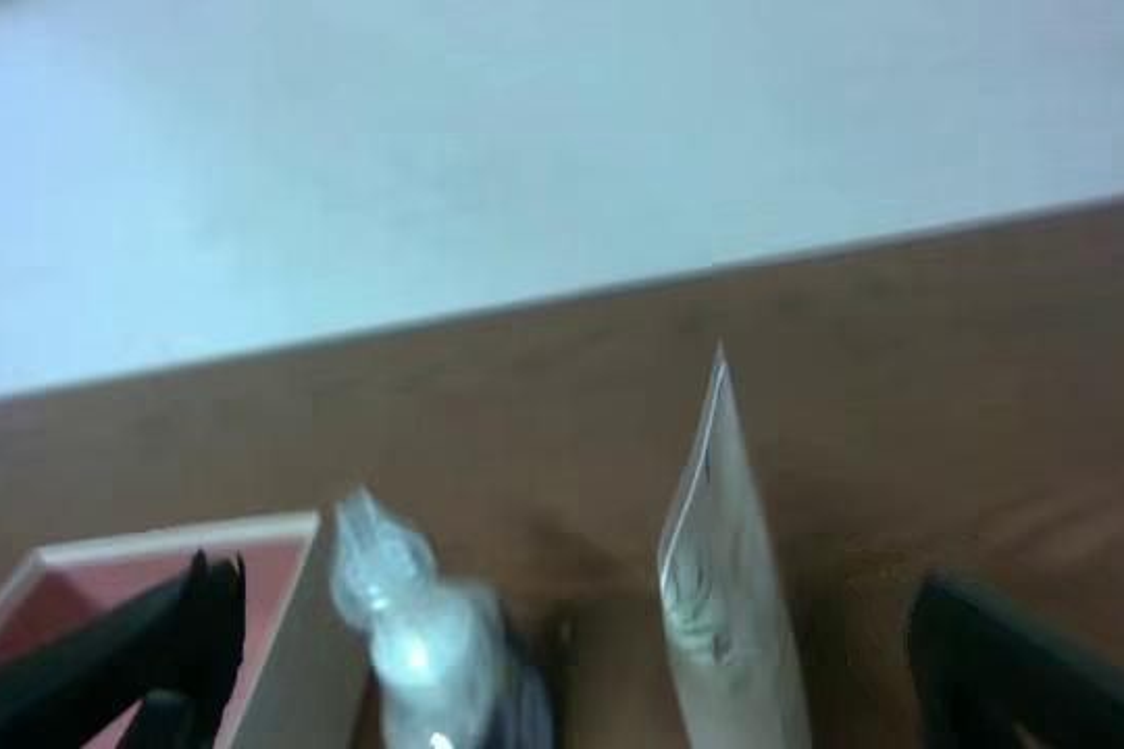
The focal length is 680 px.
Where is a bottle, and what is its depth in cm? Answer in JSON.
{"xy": [465, 700], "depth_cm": 25.2}
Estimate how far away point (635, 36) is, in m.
0.542
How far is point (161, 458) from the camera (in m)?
0.608
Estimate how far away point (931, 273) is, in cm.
55.4
